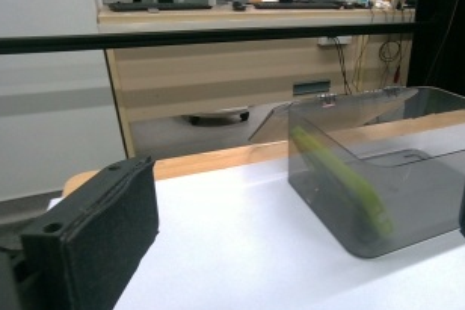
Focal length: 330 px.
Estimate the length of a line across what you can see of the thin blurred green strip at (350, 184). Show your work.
Actual size ≈ 14.3 cm
Edge pixels: (293, 129), (393, 227)
Apparent size = sqrt((393 - 293)^2 + (227 - 129)^2) = 140 px
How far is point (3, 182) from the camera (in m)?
1.264
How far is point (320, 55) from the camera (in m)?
1.576
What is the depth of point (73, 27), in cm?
114.1
